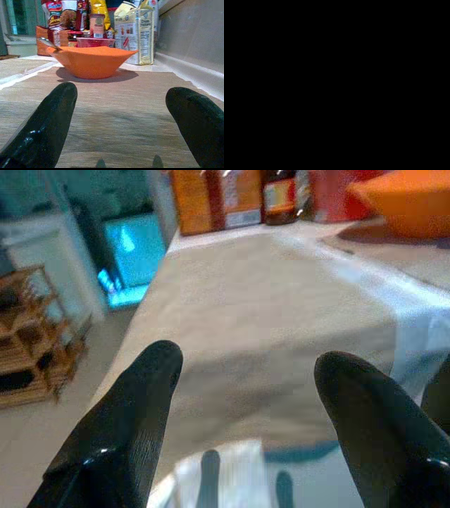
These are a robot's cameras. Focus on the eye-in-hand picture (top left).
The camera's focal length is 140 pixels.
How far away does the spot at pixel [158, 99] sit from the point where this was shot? 20.3 cm
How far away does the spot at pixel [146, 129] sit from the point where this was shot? 16.9 cm
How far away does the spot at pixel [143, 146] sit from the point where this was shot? 17.8 cm
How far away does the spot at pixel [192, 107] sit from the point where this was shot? 7.3 cm
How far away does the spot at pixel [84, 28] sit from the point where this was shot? 57.2 cm
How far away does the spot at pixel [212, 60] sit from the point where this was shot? 26.1 cm
